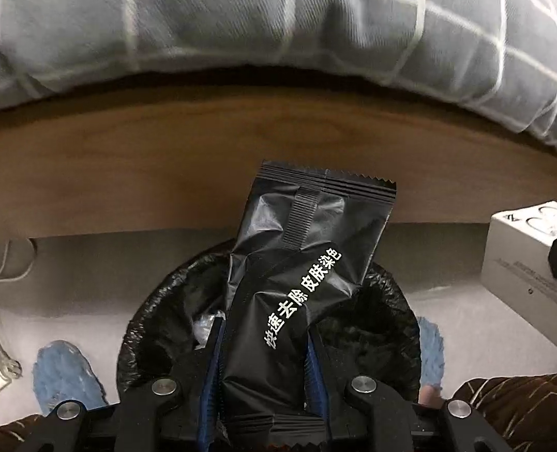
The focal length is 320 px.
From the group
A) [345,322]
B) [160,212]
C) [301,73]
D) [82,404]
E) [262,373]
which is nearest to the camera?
[82,404]

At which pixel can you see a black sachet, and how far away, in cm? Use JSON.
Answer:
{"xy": [306, 285], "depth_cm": 10.3}

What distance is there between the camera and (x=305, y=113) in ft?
0.502

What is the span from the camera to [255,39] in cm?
8.8

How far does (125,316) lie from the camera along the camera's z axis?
18.39 inches

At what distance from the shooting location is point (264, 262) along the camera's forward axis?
0.368 ft

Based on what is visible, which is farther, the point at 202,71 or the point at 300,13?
the point at 202,71

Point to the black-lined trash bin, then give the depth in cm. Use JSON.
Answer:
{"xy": [389, 321], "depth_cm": 29.3}

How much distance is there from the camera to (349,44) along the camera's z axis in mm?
95

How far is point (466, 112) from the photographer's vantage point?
0.164 meters

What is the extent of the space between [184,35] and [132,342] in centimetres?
23.4

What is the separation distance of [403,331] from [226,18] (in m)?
0.293

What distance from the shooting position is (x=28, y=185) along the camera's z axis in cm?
16.5

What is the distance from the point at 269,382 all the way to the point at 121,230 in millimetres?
232

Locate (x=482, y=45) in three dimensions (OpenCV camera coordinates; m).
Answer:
(0.082, -0.074, 0.093)

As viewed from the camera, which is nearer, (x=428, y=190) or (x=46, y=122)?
(x=46, y=122)

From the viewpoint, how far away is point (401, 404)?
0.215ft

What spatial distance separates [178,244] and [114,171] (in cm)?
36.3

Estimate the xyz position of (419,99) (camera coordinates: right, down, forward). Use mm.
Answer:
(79, -72, 156)
